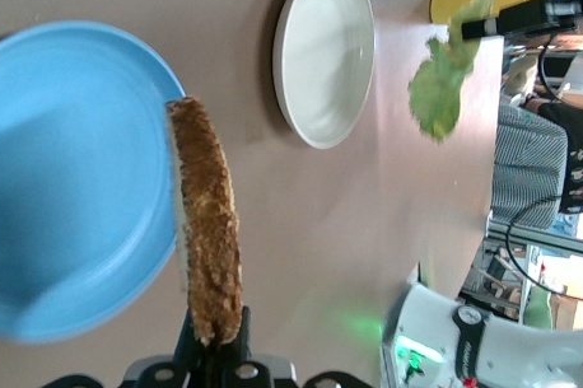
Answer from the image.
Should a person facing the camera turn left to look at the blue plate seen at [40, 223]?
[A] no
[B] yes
[A]

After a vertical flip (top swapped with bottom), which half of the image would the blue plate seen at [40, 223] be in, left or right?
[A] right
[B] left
[B]

